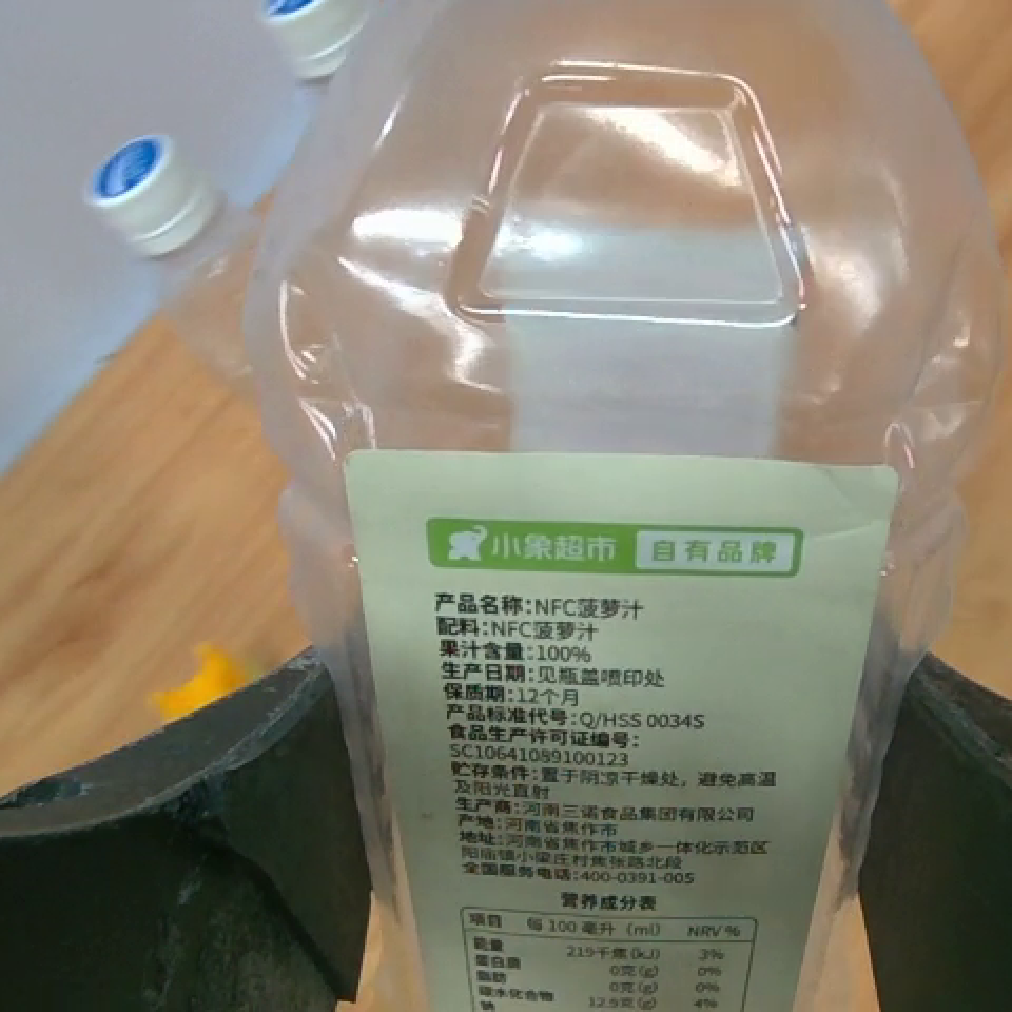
Width across the white cap at (152, 195), please. A rough figure will do. 33 millimeters
As seen in the photo, which lies farther from the camera: the white cap at (152, 195) or the bottle at (625, 294)? the white cap
How far is the bottle at (625, 294) to the white cap at (152, 195)? A rough figure will do. 247 millimeters
